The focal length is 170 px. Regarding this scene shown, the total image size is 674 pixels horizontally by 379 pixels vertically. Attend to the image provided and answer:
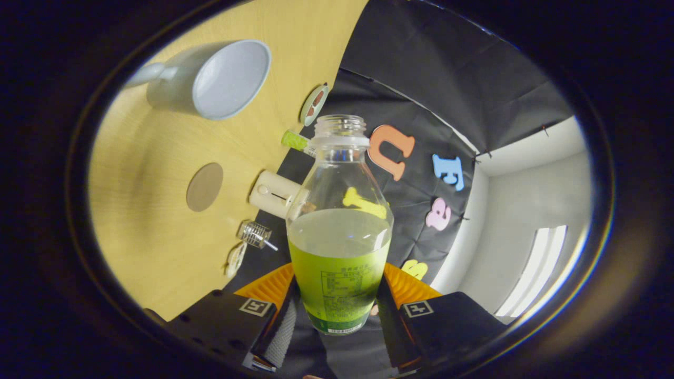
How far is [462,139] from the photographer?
1.106 meters

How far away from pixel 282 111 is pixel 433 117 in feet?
3.454

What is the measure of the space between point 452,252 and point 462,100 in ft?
4.661

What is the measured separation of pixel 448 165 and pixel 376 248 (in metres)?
1.285

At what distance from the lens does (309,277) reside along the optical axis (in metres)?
0.089

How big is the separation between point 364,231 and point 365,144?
0.057m

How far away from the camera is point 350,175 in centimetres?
9.4

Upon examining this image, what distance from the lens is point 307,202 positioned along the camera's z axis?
94 mm

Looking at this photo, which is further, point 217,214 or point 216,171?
point 217,214

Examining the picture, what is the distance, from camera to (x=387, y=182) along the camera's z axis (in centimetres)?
92.5

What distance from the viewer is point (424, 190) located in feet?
3.313

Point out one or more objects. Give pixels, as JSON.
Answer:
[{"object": "table", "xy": [153, 210]}]

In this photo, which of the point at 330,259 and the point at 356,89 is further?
the point at 356,89

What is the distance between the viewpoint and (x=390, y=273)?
0.368 ft

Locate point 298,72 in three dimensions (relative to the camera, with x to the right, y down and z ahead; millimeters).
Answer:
(-127, -405, 361)

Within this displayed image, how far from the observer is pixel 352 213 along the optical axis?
0.088m

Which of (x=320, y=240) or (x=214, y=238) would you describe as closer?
(x=320, y=240)

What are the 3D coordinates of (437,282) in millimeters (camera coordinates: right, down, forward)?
(904, 973, 1179)
